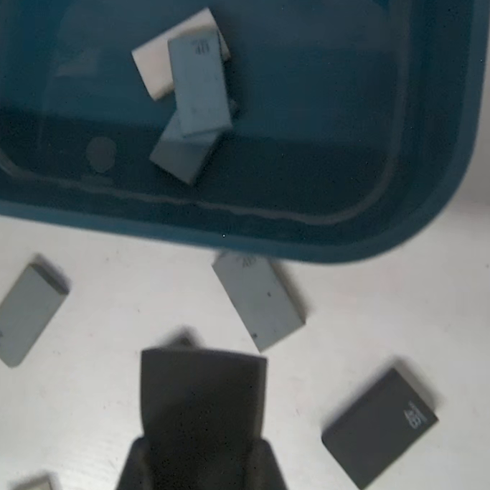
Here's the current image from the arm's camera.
Suppose two copies of the black eraser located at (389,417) slid sideways at the same speed in opposite directions. Which way, right or left, is the one that exits the photo first going? right
If the camera panned left, would the black eraser's distance from the centre of the view grow? yes
